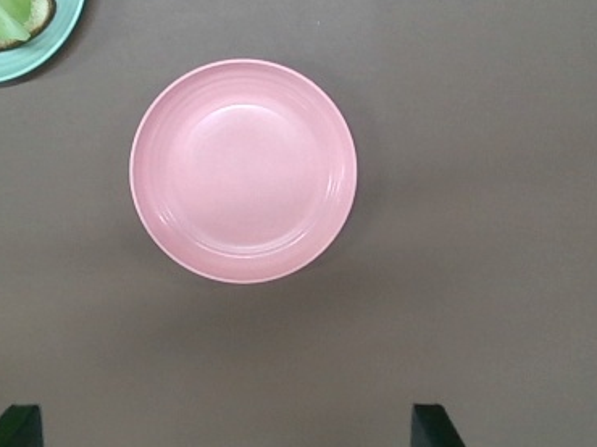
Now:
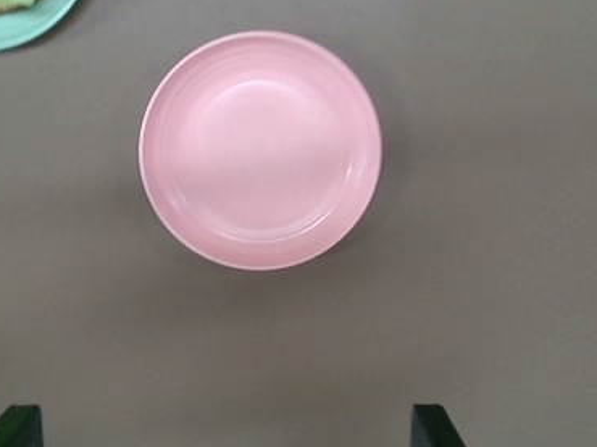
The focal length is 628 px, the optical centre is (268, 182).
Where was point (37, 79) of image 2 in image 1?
[34, 110]
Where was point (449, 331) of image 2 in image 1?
[432, 339]
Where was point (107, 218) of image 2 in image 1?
[101, 238]
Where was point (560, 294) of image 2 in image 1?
[538, 300]
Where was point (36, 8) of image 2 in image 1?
[32, 44]
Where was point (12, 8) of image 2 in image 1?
[10, 45]
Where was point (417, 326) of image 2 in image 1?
[401, 335]
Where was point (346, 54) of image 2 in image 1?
[321, 77]
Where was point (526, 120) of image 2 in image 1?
[495, 134]
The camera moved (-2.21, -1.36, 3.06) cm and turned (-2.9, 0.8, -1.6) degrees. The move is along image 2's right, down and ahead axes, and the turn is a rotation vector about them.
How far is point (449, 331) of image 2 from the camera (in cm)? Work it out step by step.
Match in image 1: (432, 339)
Lens distortion: small
Without the rotation = (432, 339) rotated by (2.9, -0.8, 1.6) degrees = (417, 309)
Disparity in x = 417 - 449 = -32 px
Pixels from centre = 417 - 268 = 149 px
Depth = (focal length * move right - pixels from centre * move ahead) / disparity = (628 * (-2.21) - 149 * 3.06) / (-32) = (-1387.88 - 455.94) / (-32) = -1843.82 / (-32) = 57.6 cm
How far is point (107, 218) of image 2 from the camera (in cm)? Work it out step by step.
Match in image 1: (101, 238)
Lens distortion: small
Without the rotation = (101, 238) rotated by (2.9, -0.8, 1.6) degrees = (91, 201)
Disparity in y = 201 - 218 = -17 px
Pixels from centre = 201 - 182 = 19 px
Depth = (focal length * move down - pixels from centre * move ahead) / disparity = (628 * (-1.36) - 19 * 3.06) / (-17) = (-854.08 - 58.14) / (-17) = -912.22 / (-17) = 53.7 cm
